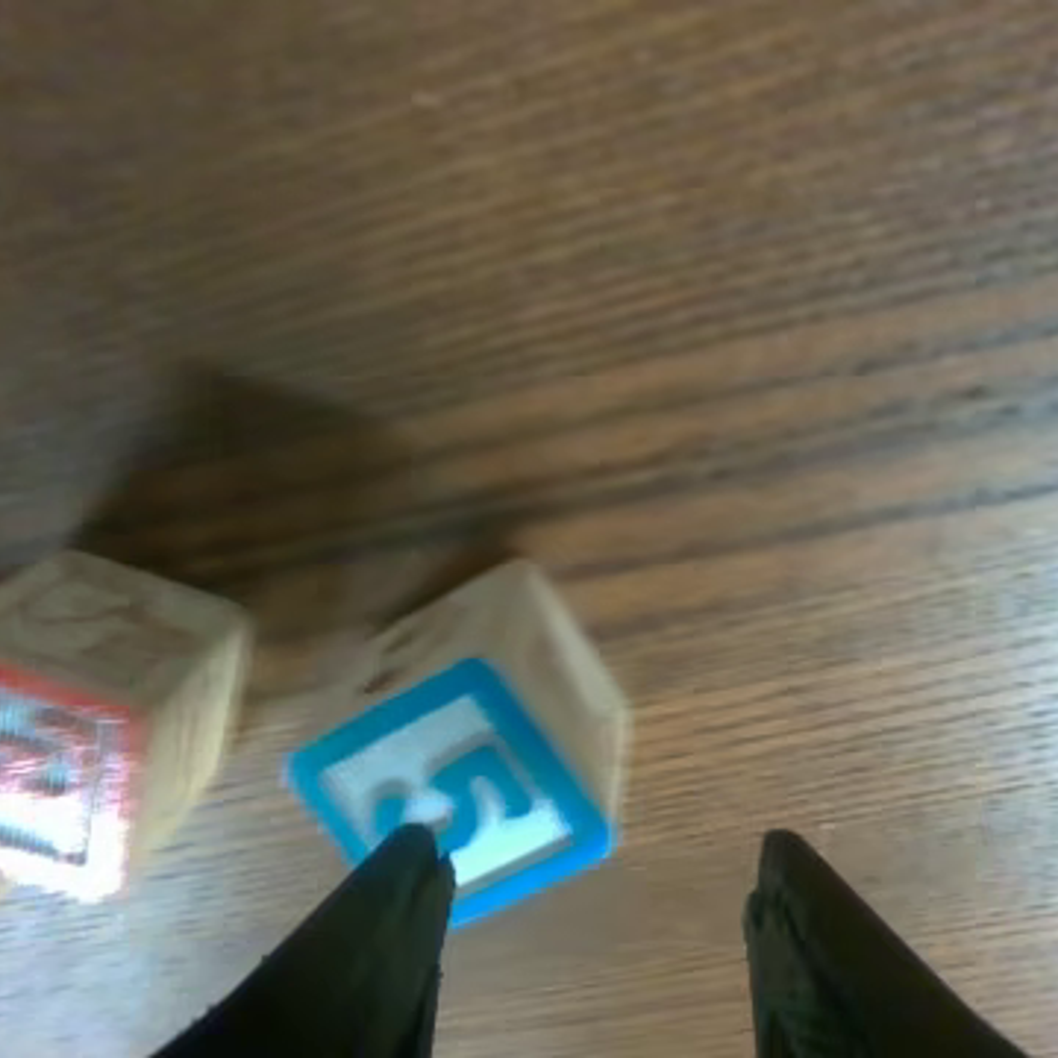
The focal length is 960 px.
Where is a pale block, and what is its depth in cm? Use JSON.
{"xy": [66, 686], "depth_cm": 11.0}
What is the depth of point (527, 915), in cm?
15.2
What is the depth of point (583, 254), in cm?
12.0
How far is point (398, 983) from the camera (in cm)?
7.7
